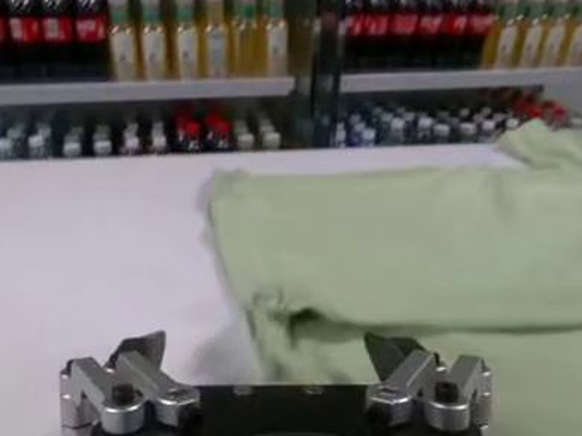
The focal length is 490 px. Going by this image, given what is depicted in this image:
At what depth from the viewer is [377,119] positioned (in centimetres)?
144.9

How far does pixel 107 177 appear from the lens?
0.454 metres

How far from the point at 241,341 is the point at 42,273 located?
0.485 feet

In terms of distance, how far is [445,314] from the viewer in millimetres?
307

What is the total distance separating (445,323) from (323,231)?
4.87 inches

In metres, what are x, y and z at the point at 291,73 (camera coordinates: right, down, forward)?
(-0.003, -0.362, 1.236)

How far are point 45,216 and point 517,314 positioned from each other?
35.0 centimetres

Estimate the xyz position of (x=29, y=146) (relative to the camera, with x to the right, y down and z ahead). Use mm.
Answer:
(-649, -177, 1148)

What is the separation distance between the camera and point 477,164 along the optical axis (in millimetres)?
553

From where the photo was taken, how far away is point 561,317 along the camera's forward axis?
31.2 cm

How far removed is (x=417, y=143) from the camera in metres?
1.416

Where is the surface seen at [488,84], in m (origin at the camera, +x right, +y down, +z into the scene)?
(0.534, -0.364, 1.386)

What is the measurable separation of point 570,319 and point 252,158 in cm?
32.3

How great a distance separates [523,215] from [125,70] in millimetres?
967

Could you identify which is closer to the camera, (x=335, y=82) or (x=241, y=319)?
(x=241, y=319)

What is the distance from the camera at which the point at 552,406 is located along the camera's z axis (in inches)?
9.79

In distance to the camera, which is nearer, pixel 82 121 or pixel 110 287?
pixel 110 287

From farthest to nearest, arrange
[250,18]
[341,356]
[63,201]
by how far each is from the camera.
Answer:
[250,18] > [63,201] > [341,356]

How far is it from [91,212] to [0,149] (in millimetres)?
890

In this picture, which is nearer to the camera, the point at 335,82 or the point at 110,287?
the point at 110,287

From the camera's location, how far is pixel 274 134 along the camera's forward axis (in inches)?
51.50

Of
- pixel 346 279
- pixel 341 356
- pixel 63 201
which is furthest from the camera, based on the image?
pixel 63 201

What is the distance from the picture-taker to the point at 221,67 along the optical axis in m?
1.185
